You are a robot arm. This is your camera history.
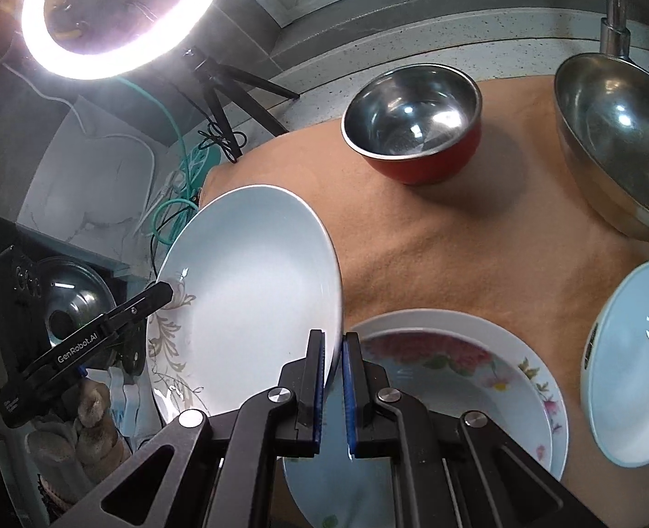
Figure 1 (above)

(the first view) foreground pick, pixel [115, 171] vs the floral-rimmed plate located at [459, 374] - The floral-rimmed plate located at [459, 374].
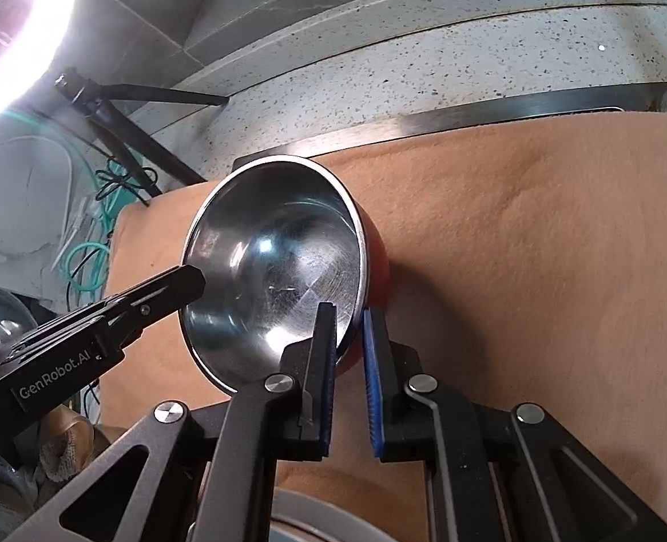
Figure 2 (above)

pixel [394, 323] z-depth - 19.4 cm.
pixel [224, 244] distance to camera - 18.8 cm.
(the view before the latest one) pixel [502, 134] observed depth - 18.5 cm.
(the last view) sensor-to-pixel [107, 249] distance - 39.0 cm.
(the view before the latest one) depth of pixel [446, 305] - 18.0 cm.
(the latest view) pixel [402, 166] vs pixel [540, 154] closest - Pixel [540, 154].
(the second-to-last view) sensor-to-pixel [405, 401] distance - 7.5 cm.
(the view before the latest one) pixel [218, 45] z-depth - 31.6 cm.
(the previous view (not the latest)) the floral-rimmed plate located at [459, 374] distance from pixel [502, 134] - 19.2 cm.
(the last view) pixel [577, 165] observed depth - 15.3 cm.
